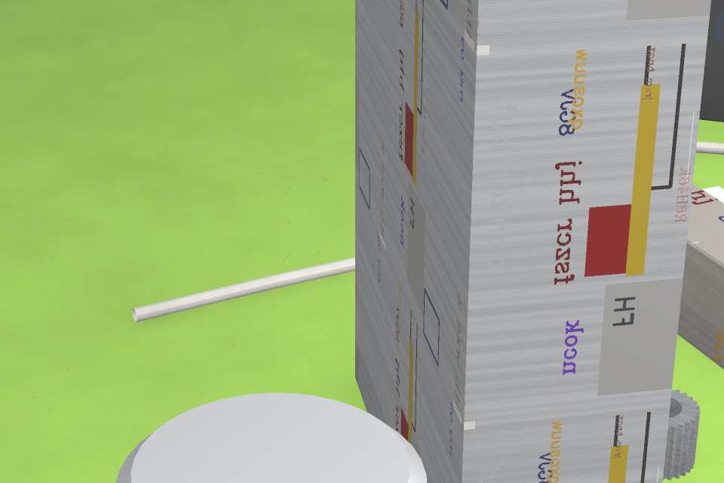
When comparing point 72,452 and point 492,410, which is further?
point 72,452

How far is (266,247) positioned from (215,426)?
0.337 meters

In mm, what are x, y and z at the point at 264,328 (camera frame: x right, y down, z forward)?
(-40, 36, 665)

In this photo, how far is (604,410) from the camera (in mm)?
448

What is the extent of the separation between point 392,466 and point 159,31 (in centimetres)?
65.5

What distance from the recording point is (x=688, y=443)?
564 millimetres

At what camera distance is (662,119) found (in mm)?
412

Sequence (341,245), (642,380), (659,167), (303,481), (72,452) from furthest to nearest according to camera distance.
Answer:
1. (341,245)
2. (72,452)
3. (642,380)
4. (659,167)
5. (303,481)

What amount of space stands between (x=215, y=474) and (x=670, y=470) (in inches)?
9.31

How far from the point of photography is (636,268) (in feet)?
1.410

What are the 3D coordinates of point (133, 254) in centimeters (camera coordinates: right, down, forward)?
(-10.3, 0.6, 72.5)

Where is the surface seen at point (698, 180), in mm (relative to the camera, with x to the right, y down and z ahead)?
(166, -30, 798)

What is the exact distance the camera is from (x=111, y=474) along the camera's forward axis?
0.571 metres

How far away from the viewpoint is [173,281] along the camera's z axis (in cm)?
70.2

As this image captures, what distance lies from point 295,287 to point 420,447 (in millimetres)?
201

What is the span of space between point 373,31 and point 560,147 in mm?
137

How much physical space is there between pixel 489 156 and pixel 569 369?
2.74 inches

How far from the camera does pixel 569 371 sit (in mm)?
441

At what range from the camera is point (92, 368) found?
25.04 inches

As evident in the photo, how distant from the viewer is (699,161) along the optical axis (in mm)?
819

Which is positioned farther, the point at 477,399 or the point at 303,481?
the point at 477,399

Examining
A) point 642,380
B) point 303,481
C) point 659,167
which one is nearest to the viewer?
point 303,481

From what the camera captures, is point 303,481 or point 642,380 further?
point 642,380
